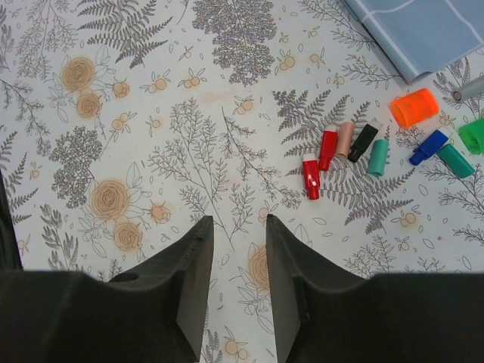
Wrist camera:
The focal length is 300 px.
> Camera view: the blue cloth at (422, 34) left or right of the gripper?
right
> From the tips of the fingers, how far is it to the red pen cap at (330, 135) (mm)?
approximately 148 millimeters
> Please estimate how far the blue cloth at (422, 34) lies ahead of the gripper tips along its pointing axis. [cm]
approximately 20.1 centimeters
